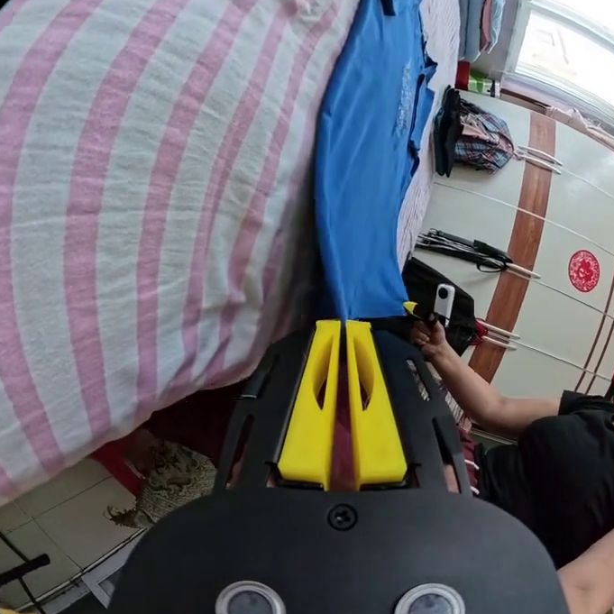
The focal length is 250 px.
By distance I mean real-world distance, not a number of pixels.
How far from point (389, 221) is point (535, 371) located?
94.24 inches

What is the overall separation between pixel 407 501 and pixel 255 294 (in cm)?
23.0

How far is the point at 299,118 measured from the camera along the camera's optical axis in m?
0.208

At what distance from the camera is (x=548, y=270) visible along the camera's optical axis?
1641 millimetres

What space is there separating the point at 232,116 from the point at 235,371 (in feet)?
0.816

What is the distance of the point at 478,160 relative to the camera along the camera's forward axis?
1708 mm

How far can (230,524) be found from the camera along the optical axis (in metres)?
0.043

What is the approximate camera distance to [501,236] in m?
1.838

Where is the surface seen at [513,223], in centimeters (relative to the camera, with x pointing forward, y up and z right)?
(176.5, 80.1, 185.6)

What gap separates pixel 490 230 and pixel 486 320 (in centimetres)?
84.3

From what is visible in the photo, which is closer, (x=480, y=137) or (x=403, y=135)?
(x=403, y=135)

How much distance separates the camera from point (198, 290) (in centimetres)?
18.8

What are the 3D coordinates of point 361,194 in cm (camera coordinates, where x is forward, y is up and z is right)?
(40.2, 19.3, 9.0)

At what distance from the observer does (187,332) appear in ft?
0.631

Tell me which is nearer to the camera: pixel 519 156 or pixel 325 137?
pixel 325 137

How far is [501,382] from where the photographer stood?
1.930 meters

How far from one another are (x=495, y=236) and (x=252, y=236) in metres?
2.479

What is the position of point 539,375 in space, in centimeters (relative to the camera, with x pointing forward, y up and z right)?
(172.8, -63.9, 222.6)

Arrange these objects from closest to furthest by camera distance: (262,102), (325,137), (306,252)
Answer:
(262,102) → (325,137) → (306,252)

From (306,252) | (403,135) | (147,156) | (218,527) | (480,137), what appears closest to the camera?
(218,527)

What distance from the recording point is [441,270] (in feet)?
7.009

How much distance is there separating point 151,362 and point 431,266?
2.410m

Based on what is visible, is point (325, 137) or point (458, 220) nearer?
point (325, 137)
